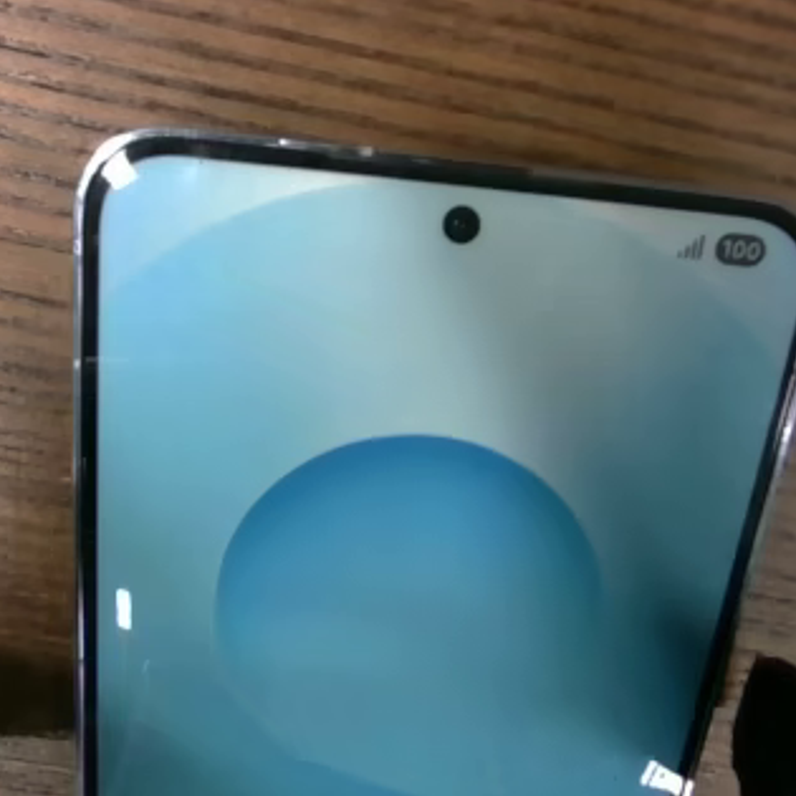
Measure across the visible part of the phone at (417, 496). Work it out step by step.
Physical size ≈ 7.8 cm
Opposite edges: (77, 496), (766, 496)
Apparent size = 766 − 77 = 689 px
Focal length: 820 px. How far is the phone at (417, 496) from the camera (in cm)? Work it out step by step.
Depth = focal length × physical size ÷ apparent size = 820 × 7.8 ÷ 689 = 9.3 cm
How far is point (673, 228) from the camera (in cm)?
8.4
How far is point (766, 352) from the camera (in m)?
0.089
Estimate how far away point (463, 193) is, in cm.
8.2
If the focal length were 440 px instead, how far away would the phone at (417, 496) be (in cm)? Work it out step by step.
Depth = focal length × physical size ÷ apparent size = 440 × 7.8 ÷ 689 = 5.0 cm
